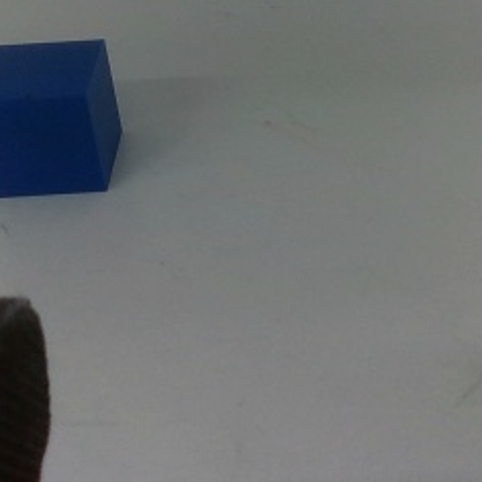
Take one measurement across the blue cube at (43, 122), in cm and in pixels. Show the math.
Real size ~ 6.8 cm
Edge pixels: (39, 43), (48, 194)
Size in the image = sqrt((48 - 39)**2 + (194 - 43)**2) = 151 px
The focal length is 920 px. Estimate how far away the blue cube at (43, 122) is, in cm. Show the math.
Distance from the camera = focal length * real size / size in the image = 920 * 6.8 / 151 = 41.4 cm
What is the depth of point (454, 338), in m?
0.326
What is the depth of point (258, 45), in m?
0.521
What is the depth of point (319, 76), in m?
0.488
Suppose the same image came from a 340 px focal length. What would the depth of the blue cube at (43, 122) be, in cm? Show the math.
Distance from the camera = focal length * real size / size in the image = 340 * 6.8 / 151 = 15.3 cm
